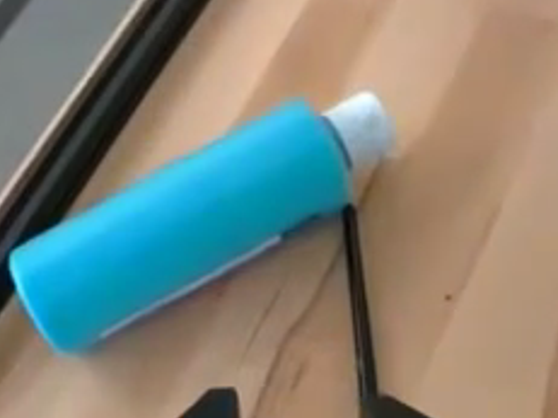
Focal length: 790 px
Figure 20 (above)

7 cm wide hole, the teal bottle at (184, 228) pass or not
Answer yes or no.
yes
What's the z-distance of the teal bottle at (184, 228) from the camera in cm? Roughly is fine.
30 cm
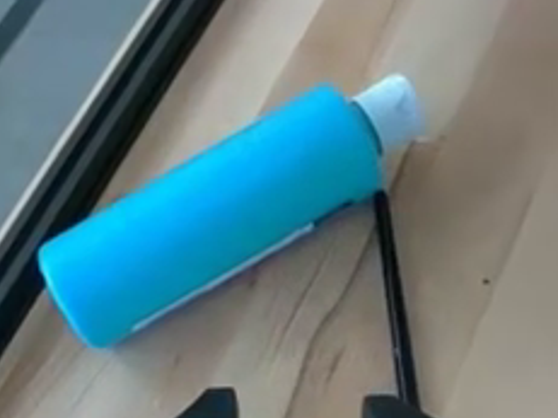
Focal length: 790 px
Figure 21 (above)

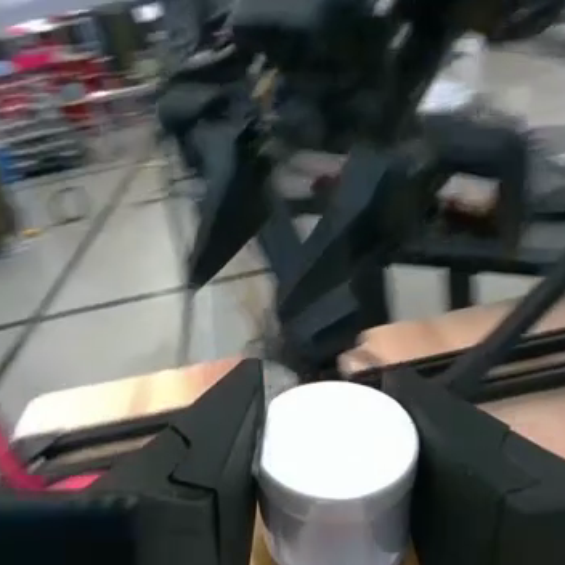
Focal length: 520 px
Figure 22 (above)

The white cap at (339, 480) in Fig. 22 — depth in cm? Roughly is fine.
8 cm
